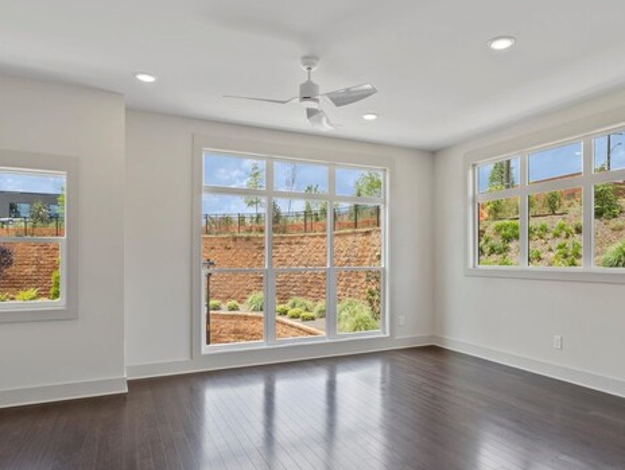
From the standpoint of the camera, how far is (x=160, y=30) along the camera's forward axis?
329 cm

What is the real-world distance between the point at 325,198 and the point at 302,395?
8.84 ft

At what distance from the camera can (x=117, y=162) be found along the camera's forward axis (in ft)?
15.0

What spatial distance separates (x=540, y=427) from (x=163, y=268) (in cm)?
395

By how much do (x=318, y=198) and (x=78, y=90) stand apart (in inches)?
110

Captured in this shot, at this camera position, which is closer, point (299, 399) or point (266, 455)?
point (266, 455)

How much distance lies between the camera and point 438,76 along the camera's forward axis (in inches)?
150

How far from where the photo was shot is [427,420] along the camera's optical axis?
343cm

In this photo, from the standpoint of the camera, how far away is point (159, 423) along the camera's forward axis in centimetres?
359

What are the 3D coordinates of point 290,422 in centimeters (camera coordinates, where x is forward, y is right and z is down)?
(353, -16, 145)

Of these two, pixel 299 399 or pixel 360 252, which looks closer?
pixel 299 399

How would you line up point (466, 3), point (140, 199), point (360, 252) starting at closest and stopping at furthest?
point (466, 3), point (140, 199), point (360, 252)

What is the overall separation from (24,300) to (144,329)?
1.10 meters

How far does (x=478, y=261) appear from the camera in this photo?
5775 mm

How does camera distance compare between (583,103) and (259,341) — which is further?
(259,341)

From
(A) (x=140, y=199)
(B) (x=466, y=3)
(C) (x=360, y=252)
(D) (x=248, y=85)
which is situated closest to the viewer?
(B) (x=466, y=3)

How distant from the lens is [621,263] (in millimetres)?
3981

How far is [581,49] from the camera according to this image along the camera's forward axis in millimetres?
3216

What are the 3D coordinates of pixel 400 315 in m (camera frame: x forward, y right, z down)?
(6.28, 1.25, 1.14)

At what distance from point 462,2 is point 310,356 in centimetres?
428

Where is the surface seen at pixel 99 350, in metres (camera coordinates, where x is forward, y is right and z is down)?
(4.44, -1.95, 1.08)

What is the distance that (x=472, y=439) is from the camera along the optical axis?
9.96 feet

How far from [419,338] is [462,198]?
6.80ft
